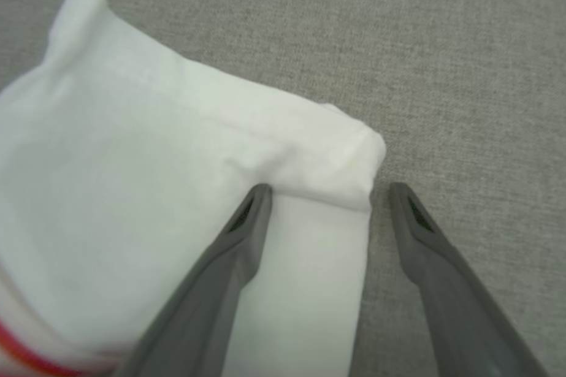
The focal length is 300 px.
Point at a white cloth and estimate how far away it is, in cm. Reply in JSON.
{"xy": [128, 140], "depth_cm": 10.6}
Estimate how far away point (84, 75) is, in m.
0.112
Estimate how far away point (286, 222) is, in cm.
9.8
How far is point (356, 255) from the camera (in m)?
0.093
